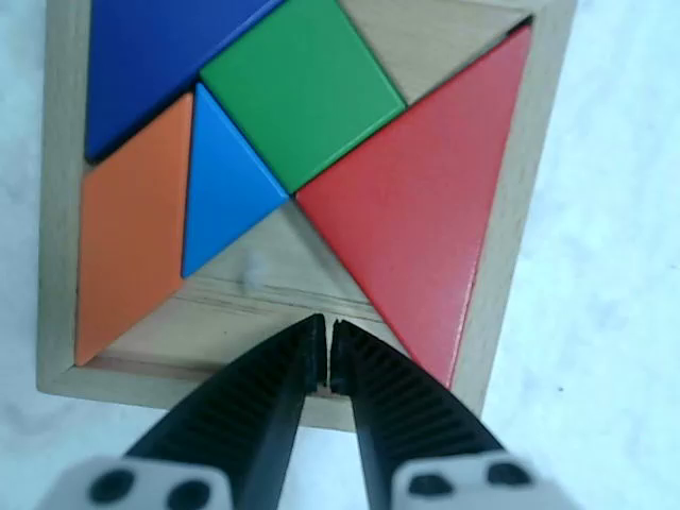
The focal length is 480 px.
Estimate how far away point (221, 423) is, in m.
0.090
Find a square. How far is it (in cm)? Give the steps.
Pixel: (303, 89)
Edge pixels: (257, 24), (351, 149)
Apparent size = √((351 - 257)² + (149 - 24)²) = 156 px
Physical size ≈ 3.8 cm
Depth = focal length × physical size / apparent size = 480 × 3.8 / 156 = 11.7 cm
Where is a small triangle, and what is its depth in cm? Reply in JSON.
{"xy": [225, 186], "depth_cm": 12.8}
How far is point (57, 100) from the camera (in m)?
0.119
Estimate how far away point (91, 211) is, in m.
0.128
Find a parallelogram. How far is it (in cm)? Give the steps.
Pixel: (133, 218)
Edge pixels: (81, 225), (184, 232)
Apparent size = √((184 - 81)² + (232 - 225)²) = 103 px
Physical size ≈ 2.7 cm
Depth = focal length × physical size / apparent size = 480 × 2.7 / 103 = 12.6 cm
